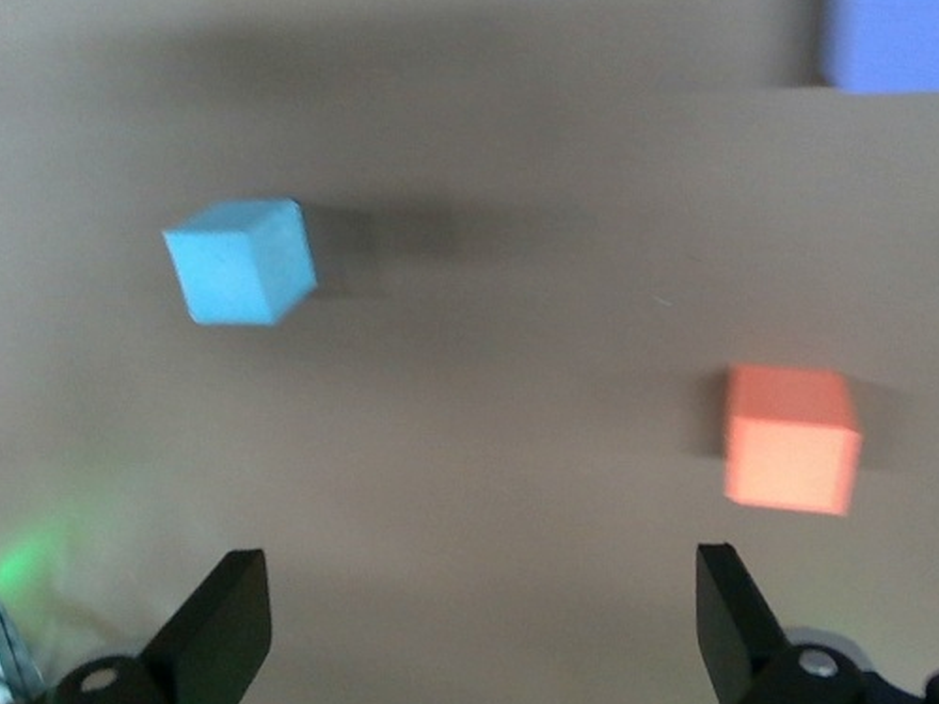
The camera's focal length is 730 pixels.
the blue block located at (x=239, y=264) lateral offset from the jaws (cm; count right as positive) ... -16.1
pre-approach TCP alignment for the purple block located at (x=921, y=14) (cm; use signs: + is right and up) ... 17.2, 15.8
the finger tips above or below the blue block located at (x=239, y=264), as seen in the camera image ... below
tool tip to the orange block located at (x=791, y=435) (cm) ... 28.9
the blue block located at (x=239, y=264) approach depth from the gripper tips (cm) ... 27.9
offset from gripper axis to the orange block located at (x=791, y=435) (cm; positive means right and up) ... 15.8, -4.7
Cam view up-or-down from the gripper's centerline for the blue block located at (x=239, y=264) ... up
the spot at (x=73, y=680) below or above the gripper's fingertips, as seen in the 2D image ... below
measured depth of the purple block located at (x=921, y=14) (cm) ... 29.6
